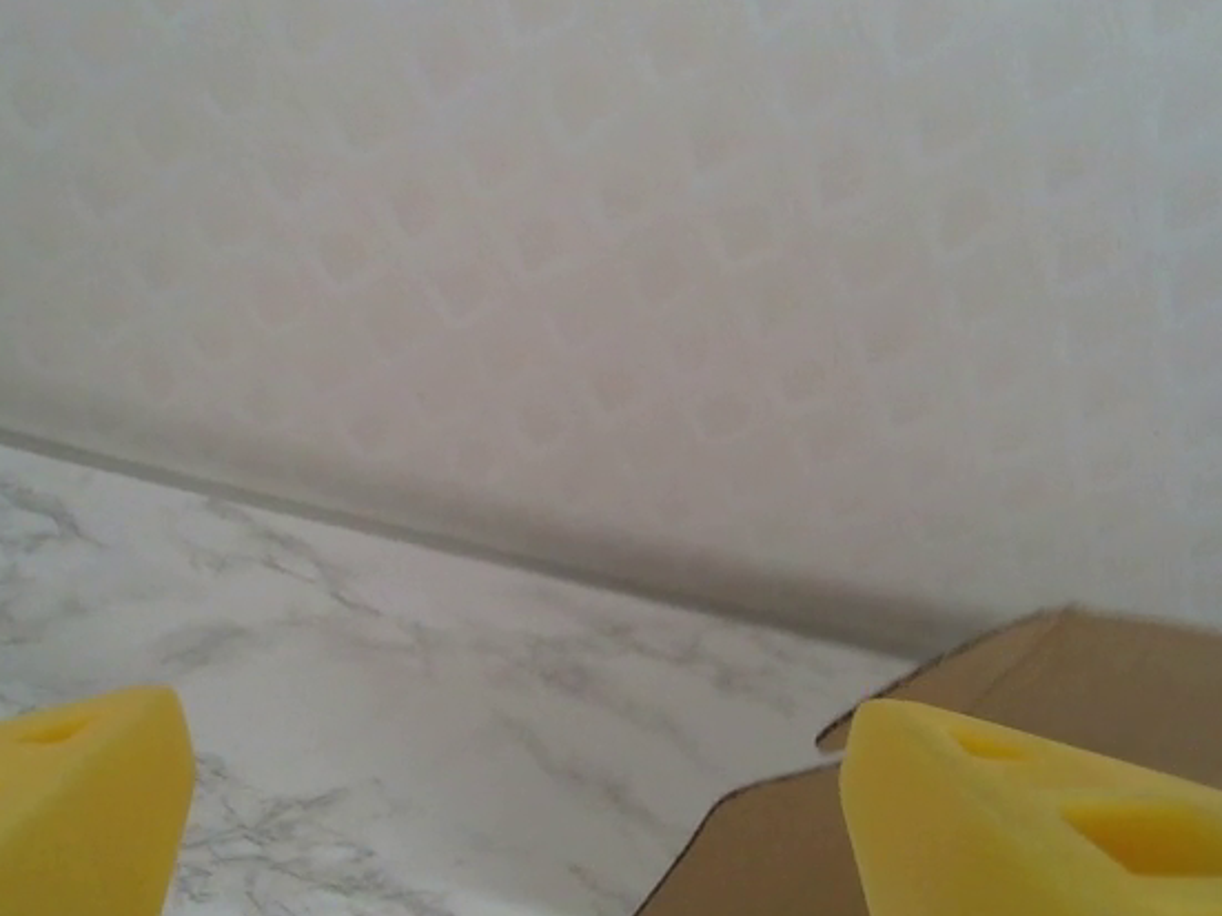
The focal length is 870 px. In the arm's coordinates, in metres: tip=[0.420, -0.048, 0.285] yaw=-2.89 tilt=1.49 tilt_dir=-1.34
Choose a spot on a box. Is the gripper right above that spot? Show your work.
Box: pixel (779, 886)
Where the gripper would land: below the image
Offset right in the image ≈ 0.107 m
Offset up in the image ≈ 0.070 m
Image right, in the arm's axes = (cos(yaw), sin(yaw)) = (cos(-2.89), sin(-2.89)) = (-0.969, -0.249)
Image up, in the arm's axes = (-sin(yaw), cos(yaw)) = (0.249, -0.969)
Move = offset right * image right + offset up * image up = 0.107 * (-0.969, -0.249) + 0.070 * (0.249, -0.969) = (-0.086, -0.094) m
Goal = tip + move = (0.420, -0.048) + (-0.086, -0.094) = (0.334, -0.142) m
Distance to move = sqrt((-0.086)^2 + (-0.094)^2) = 0.127 m
Lined up (within 0.02 m)? 0.127 >= 0.02, so no
